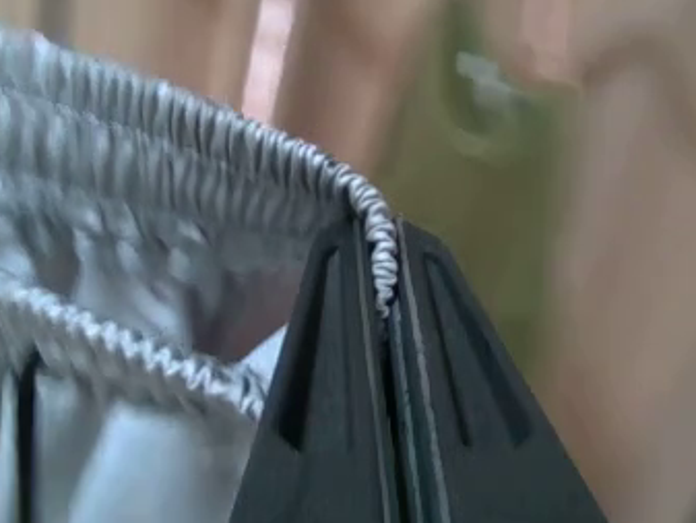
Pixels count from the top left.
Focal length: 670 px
Query: Depth check: which is nearer the camera, the spot at pixel <428, 100> or the spot at pixel <604, 414>?
Options: the spot at pixel <428, 100> | the spot at pixel <604, 414>
Result: the spot at pixel <428, 100>
Query: Depth check: which is nearer the camera, the spot at pixel <628, 451> or the spot at pixel <622, 75>?
Options: the spot at pixel <628, 451> | the spot at pixel <622, 75>
Result: the spot at pixel <622, 75>
Query: Depth check: which is nearer the camera, the spot at pixel <682, 431> or the spot at pixel <300, 108>?
Options: the spot at pixel <300, 108> | the spot at pixel <682, 431>
Result: the spot at pixel <682, 431>
Query: Depth reading at the spot at pixel <304, 21>?
Options: 26.1 cm | 70.7 cm | 43.0 cm
Result: 70.7 cm
Query: Quick check: how far is the spot at pixel <628, 451> from the spot at pixel <304, 21>?
Options: 55.2 cm | 30.6 cm | 16.9 cm | 99.6 cm
Result: 55.2 cm
